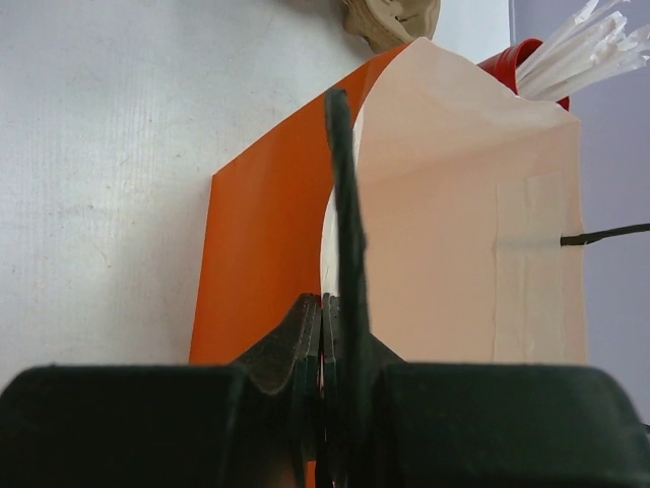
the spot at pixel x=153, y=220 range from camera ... 34 centimetres.
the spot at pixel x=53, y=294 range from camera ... 29 centimetres.
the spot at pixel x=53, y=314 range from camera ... 29 centimetres.
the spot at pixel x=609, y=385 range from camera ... 3 centimetres.
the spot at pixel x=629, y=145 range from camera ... 54 centimetres.
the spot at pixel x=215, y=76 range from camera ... 38 centimetres.
